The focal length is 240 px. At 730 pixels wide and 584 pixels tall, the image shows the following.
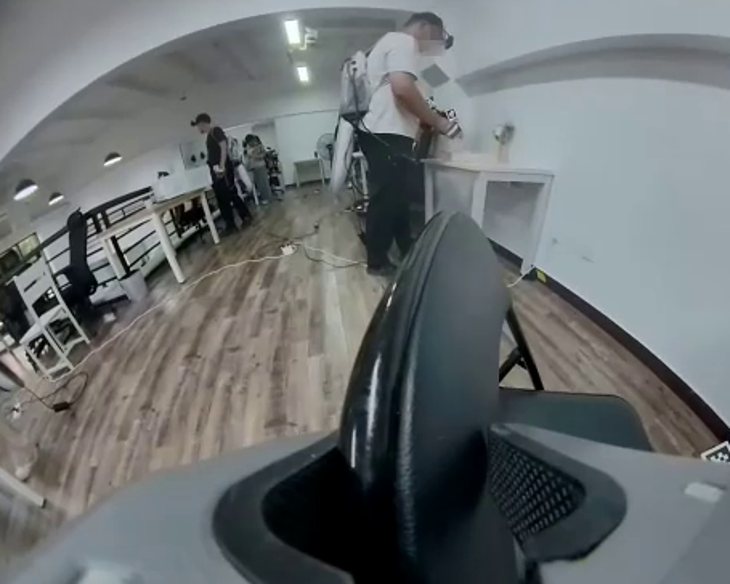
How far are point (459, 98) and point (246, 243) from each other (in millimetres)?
2887

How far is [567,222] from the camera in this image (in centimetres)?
114.8

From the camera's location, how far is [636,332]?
76.0 cm

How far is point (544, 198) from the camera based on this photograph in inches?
49.17

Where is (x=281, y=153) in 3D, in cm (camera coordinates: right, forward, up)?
(-222.0, 583.9, 350.3)

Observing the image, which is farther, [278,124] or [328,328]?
[278,124]

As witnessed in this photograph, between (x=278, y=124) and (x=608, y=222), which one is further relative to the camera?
(x=278, y=124)

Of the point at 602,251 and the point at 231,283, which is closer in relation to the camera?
the point at 602,251

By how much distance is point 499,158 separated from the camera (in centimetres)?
157.5

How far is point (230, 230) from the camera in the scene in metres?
3.848

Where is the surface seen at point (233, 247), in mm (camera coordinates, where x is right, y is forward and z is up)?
(-1660, 2987, 558)

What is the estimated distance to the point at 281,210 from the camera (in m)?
4.444

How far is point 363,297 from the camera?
5.230 ft

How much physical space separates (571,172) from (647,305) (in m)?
0.880

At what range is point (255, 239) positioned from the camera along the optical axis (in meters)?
3.119

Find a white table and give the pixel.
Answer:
[482, 172]

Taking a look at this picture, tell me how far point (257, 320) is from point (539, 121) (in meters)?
2.262

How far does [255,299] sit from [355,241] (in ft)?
3.786
